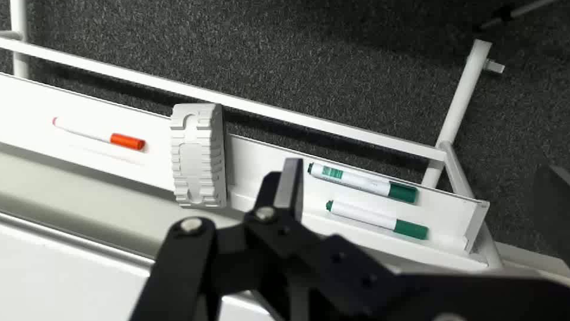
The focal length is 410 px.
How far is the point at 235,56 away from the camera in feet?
3.977

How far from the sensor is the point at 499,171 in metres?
1.127

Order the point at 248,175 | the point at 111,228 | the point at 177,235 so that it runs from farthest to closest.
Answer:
1. the point at 111,228
2. the point at 248,175
3. the point at 177,235

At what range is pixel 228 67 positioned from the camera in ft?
4.035

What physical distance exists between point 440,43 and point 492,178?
1.376 ft

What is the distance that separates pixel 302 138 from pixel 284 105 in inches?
4.49

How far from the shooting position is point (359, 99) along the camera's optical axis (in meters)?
1.160

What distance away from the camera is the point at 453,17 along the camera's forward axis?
103.1 cm

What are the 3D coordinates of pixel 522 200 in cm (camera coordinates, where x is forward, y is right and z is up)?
(113.6, 69.2, -11.6)

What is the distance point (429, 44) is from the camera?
3.495 feet

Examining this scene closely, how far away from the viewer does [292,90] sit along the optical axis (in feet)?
3.945

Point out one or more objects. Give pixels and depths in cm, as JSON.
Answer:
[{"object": "orange-red-capped marker", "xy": [102, 135], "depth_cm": 59.8}, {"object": "whitish-grey eraser", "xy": [196, 156], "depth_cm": 50.4}]

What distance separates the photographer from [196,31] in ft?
3.996

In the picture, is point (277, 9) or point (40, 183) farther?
point (277, 9)

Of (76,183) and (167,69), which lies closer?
(76,183)

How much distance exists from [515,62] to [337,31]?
1.576 ft

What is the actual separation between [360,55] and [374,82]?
8.5 centimetres

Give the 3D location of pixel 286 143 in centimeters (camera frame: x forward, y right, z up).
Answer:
(126.2, 0.7, 5.3)
